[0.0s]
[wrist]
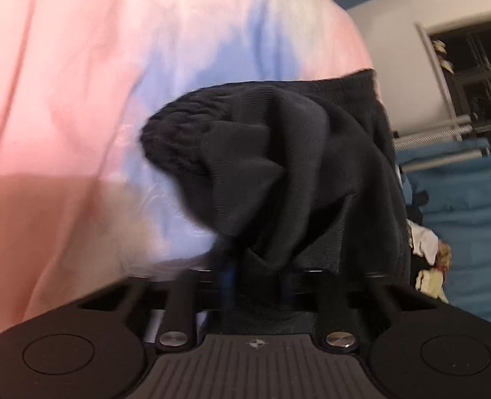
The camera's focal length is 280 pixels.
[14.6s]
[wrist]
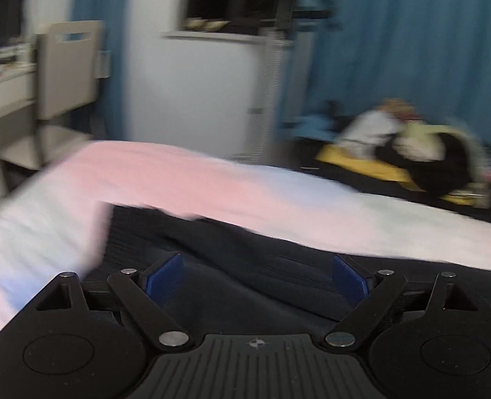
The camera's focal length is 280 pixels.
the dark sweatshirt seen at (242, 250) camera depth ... 12 in.
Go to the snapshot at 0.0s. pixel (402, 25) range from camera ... 47 in.
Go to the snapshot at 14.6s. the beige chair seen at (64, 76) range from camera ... 31 in.
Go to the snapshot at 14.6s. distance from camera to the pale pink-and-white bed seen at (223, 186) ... 18 in.
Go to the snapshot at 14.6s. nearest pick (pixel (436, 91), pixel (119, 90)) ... Pixel (436, 91).
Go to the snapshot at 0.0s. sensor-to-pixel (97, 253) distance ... 5 in.
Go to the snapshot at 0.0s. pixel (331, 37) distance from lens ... 15 in.
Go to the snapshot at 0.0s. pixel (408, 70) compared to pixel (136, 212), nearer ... Pixel (136, 212).
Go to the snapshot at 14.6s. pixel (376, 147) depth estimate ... 40 in.
